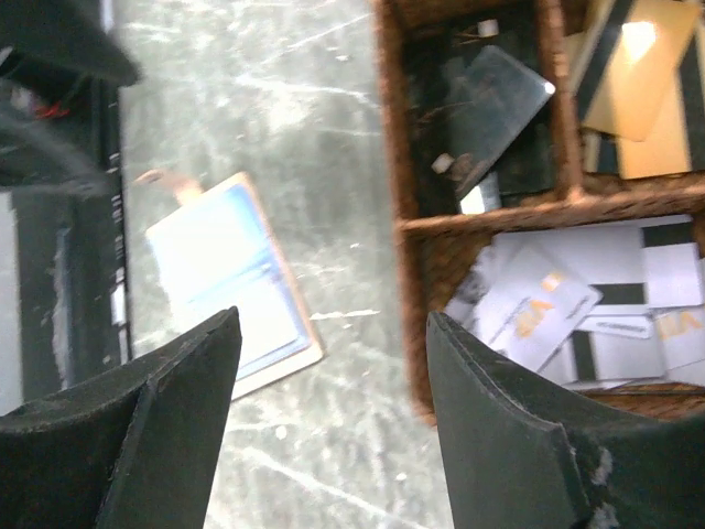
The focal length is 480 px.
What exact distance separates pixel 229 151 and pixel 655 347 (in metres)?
0.33

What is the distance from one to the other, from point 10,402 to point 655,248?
0.54 m

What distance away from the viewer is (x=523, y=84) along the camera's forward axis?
11.78 inches

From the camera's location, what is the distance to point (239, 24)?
0.39 metres

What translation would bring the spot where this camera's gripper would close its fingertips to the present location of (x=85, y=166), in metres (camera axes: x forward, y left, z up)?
(0.065, 0.114, 0.062)

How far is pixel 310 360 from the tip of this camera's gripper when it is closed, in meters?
0.21

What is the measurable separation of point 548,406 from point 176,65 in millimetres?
425

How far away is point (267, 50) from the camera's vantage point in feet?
1.25

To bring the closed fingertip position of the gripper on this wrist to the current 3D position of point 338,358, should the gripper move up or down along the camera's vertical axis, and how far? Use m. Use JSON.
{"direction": "down", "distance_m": 0.051}

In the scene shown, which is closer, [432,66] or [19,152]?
[19,152]

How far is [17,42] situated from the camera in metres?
0.25

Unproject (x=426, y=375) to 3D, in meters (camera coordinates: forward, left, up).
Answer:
(0.275, -0.043, -0.064)

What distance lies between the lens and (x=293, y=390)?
14.19 inches

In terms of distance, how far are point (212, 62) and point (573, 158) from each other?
0.30 m

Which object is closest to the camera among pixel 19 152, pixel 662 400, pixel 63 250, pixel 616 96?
pixel 19 152

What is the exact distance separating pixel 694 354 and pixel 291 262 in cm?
26.7

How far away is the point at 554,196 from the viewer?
1.001ft

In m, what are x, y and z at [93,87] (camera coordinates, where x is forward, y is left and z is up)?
(0.421, 0.232, 0.158)

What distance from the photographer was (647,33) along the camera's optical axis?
290 mm

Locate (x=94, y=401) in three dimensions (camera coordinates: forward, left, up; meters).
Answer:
(0.078, 0.042, -0.022)

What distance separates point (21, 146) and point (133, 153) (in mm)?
229

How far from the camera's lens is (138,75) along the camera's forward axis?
11.07 inches

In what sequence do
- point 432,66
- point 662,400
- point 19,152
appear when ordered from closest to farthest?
point 19,152
point 662,400
point 432,66

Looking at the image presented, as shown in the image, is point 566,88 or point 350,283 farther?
point 350,283

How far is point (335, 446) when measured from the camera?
1.143 feet

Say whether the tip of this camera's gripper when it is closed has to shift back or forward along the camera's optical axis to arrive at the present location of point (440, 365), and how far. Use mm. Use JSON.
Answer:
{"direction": "back", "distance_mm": 25}

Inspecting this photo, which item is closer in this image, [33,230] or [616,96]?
[616,96]
